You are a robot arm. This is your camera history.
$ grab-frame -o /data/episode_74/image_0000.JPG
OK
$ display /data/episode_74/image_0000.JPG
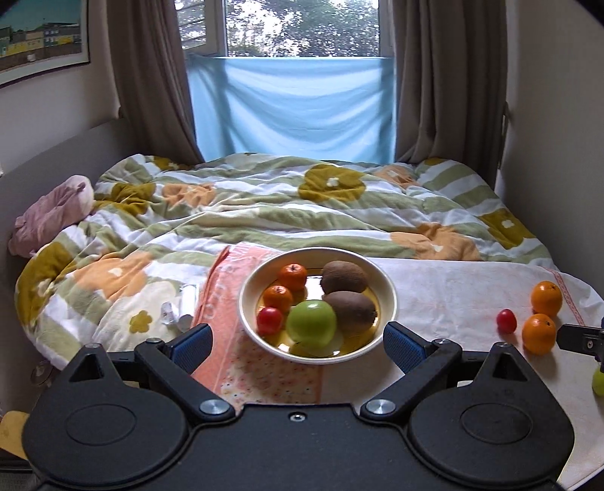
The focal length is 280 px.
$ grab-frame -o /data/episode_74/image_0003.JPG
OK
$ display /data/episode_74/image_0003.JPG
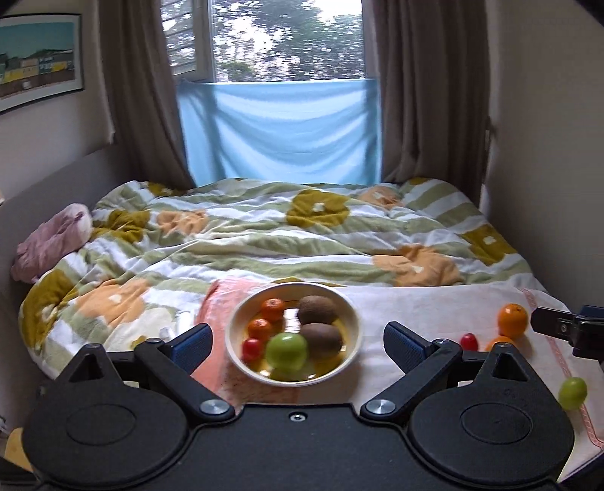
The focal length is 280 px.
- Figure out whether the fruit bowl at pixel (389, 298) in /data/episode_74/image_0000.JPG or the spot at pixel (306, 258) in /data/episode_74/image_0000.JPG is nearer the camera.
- the fruit bowl at pixel (389, 298) in /data/episode_74/image_0000.JPG
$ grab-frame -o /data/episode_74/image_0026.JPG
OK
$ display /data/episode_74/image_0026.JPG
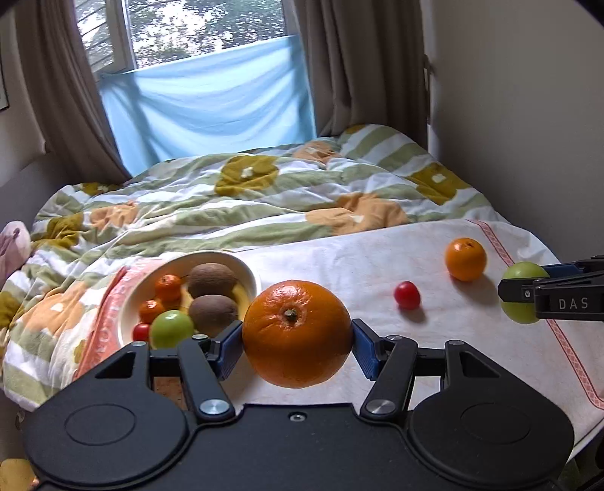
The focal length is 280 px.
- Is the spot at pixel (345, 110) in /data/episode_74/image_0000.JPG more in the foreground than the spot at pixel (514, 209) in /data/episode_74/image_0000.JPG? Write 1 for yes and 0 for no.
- 0
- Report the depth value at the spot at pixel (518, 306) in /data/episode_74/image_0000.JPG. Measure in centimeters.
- 34.2 cm
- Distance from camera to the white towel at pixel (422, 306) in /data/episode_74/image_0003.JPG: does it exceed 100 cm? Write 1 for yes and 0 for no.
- 0
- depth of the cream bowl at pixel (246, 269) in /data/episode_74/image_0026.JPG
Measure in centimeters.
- 35.9 cm
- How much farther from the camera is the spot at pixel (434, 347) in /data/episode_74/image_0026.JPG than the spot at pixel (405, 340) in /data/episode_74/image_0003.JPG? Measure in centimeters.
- 15.8 cm
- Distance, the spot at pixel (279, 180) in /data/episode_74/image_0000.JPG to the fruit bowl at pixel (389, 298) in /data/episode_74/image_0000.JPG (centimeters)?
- 88.2 cm
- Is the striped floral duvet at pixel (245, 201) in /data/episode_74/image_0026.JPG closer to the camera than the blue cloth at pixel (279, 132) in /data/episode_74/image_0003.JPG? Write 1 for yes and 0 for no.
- 1
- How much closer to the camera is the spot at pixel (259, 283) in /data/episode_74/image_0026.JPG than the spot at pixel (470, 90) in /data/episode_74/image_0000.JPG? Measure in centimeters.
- 68.1 cm
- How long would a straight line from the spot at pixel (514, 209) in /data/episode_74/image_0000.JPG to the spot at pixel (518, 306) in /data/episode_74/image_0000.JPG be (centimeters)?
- 112.3 cm
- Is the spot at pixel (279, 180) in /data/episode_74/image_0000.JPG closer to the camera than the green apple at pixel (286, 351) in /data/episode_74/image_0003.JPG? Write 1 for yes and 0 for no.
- 0
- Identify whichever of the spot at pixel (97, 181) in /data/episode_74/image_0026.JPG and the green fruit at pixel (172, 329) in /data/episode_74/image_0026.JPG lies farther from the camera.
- the spot at pixel (97, 181) in /data/episode_74/image_0026.JPG
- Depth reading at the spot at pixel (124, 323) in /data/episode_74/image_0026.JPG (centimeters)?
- 31.5 cm
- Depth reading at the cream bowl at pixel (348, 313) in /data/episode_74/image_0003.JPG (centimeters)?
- 42.2 cm
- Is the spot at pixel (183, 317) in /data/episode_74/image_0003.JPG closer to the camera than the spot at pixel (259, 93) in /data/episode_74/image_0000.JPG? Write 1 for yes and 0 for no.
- 1
